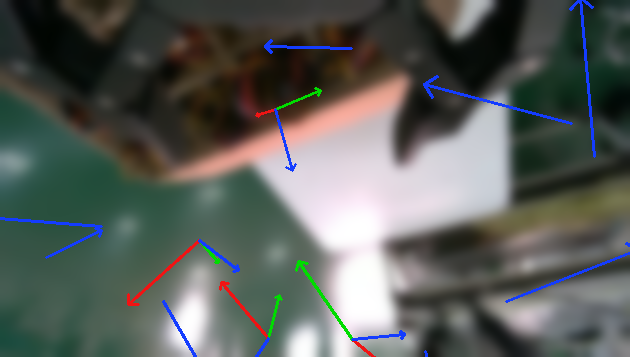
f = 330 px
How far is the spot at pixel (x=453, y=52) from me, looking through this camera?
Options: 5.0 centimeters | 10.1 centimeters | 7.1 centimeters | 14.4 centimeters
10.1 centimeters
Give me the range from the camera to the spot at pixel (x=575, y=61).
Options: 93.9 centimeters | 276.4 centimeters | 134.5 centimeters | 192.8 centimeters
134.5 centimeters
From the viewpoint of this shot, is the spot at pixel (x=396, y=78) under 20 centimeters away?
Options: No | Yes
No
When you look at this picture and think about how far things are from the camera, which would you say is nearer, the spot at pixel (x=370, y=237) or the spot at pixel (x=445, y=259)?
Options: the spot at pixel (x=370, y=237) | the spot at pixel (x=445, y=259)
the spot at pixel (x=370, y=237)
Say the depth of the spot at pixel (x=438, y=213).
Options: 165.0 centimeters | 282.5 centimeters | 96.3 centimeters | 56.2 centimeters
96.3 centimeters
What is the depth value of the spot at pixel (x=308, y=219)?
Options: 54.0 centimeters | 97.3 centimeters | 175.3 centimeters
97.3 centimeters
